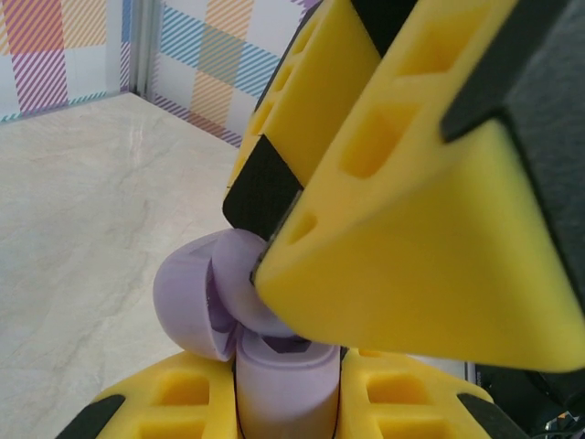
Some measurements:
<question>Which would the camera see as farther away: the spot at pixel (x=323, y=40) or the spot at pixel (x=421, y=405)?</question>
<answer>The spot at pixel (x=323, y=40)</answer>
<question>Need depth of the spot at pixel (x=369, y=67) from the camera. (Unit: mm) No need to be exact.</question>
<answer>Approx. 87 mm</answer>
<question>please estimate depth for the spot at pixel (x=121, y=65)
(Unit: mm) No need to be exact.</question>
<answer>Approx. 711 mm</answer>
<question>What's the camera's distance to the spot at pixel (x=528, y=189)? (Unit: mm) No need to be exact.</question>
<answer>Approx. 29 mm</answer>
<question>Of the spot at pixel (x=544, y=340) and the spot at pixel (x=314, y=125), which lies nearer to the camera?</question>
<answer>The spot at pixel (x=544, y=340)</answer>
